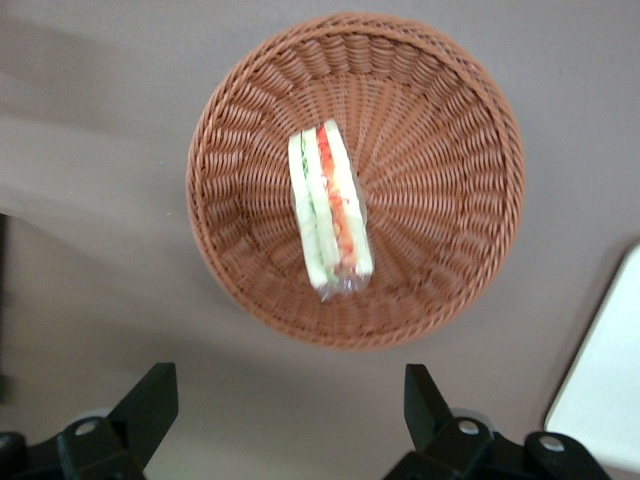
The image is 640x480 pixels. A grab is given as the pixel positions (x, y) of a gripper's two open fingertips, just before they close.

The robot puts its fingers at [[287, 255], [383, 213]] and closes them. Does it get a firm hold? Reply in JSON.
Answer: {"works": true}

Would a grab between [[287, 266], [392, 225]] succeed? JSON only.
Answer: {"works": true}

